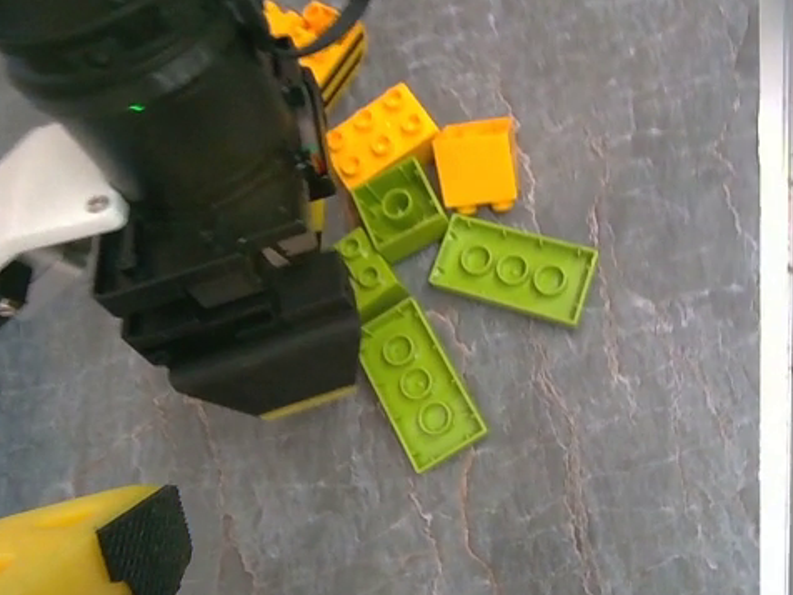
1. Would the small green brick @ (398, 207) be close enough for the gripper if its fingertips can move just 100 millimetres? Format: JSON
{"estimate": false}
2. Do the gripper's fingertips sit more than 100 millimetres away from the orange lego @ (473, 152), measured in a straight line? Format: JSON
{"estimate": true}
